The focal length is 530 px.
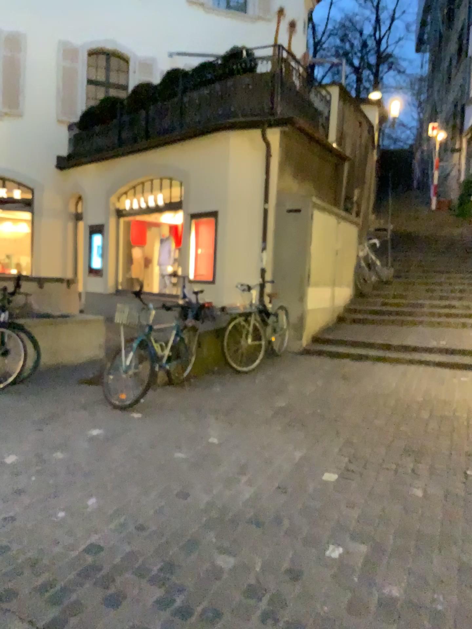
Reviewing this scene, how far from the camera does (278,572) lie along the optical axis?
235 cm

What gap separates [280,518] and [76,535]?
1048 millimetres

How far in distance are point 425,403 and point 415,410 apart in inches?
9.3

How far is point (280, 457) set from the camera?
3648 millimetres

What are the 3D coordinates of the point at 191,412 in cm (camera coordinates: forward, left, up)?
(454, 37, -91)

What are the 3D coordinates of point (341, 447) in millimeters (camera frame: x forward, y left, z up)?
(3840, -779, -1020)

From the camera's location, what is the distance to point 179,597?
219cm

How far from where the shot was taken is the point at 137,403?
15.4 ft

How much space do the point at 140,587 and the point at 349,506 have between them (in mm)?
1278

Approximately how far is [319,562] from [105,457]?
1714mm

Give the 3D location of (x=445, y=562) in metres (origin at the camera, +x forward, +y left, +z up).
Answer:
(2.45, -0.98, -1.19)

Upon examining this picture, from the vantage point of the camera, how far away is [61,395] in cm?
491

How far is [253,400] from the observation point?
4.87 meters

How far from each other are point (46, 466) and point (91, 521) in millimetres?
799

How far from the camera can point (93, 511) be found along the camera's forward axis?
2.83 metres

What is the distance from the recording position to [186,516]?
111 inches

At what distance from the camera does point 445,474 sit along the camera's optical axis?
3.41 m
